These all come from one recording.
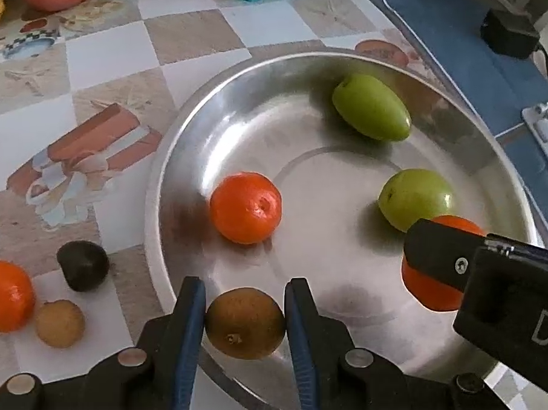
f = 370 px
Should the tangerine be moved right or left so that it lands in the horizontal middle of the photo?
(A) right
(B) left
A
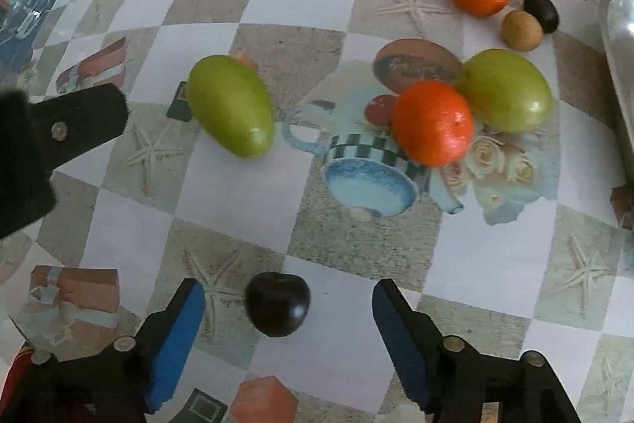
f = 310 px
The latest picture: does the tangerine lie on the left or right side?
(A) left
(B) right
B
